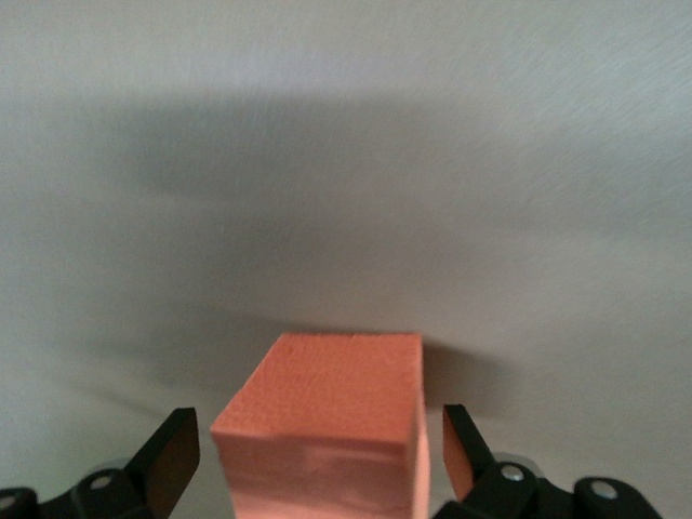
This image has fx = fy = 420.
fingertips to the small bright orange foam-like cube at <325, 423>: 4 cm.
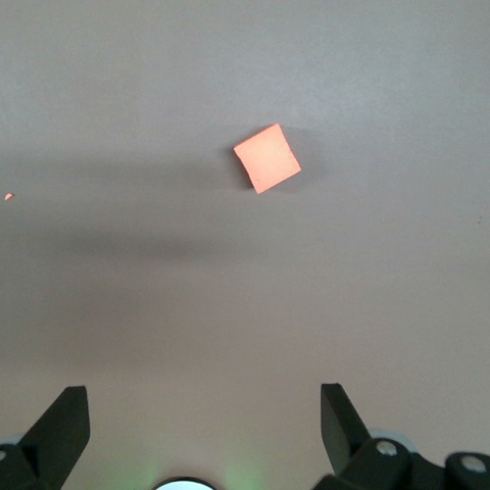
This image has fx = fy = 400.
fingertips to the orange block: 38 cm.
